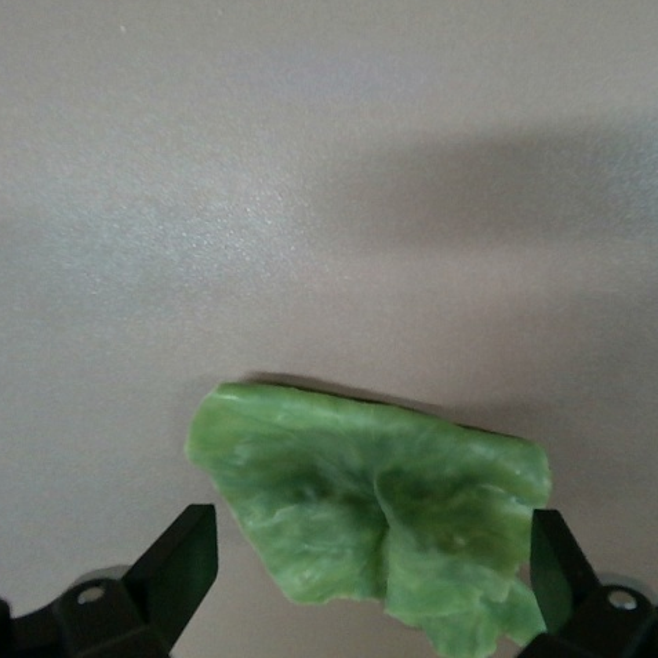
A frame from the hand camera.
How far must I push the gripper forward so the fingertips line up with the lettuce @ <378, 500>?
~1.6 cm

